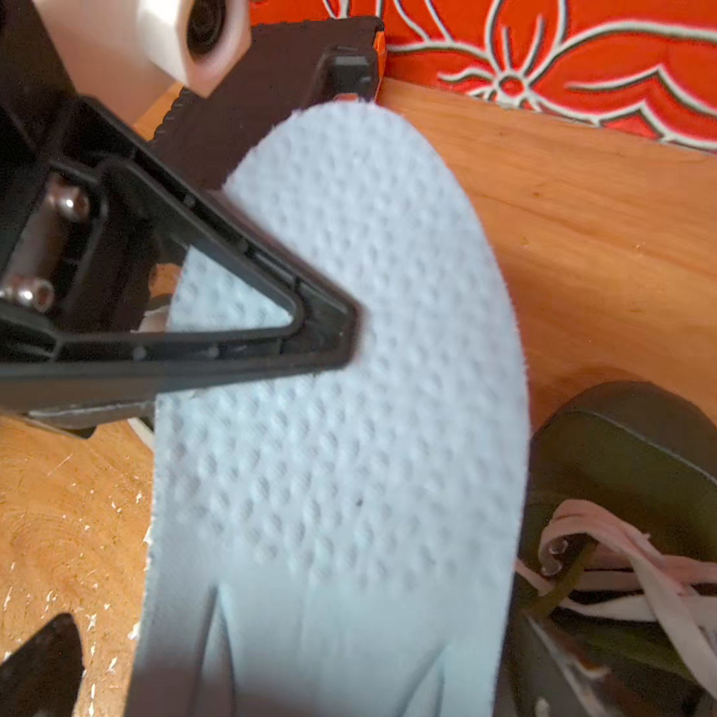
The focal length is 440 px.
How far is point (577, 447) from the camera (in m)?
0.225
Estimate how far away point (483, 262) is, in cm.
9.9
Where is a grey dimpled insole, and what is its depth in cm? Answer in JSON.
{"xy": [339, 487], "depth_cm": 9.0}
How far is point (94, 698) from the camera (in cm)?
24.3
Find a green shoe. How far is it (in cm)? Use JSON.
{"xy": [658, 637], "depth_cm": 14.7}
